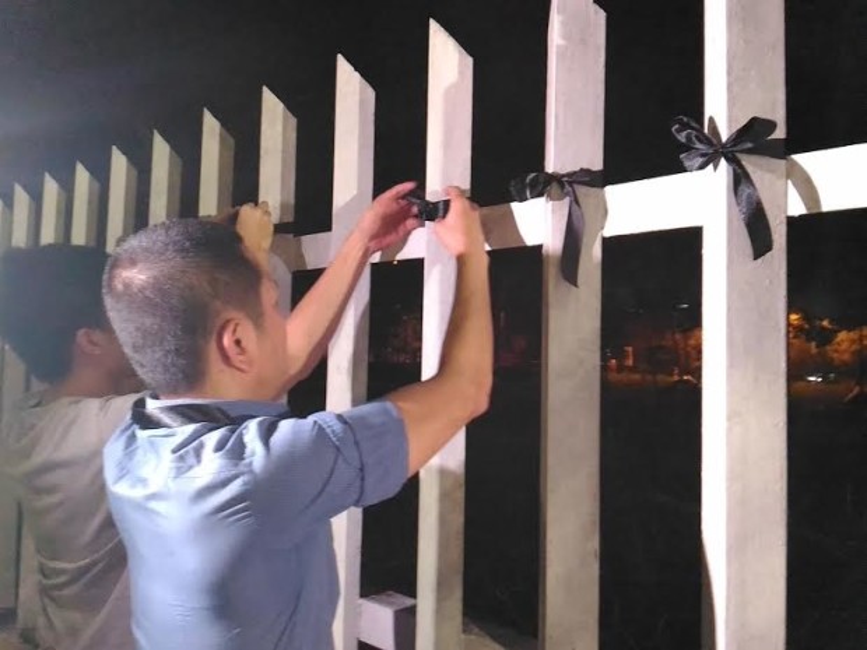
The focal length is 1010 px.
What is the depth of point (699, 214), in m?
1.196
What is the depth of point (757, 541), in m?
1.159
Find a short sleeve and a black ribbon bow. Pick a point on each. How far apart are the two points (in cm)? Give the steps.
Short sleeve: at (327, 461), depth ≈ 119.0 cm
Black ribbon bow: at (741, 176), depth ≈ 114.2 cm
Offset in the image plane ≈ 57.8 cm
Depth offset = 119.0 − 114.2 = 4.8 cm
Total distance = √(offset in the image plane² + depth offset²) = √(57.8² + 4.8²) = 58.0 cm
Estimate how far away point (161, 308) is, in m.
1.281
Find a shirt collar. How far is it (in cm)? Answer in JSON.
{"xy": [225, 406], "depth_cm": 128.3}
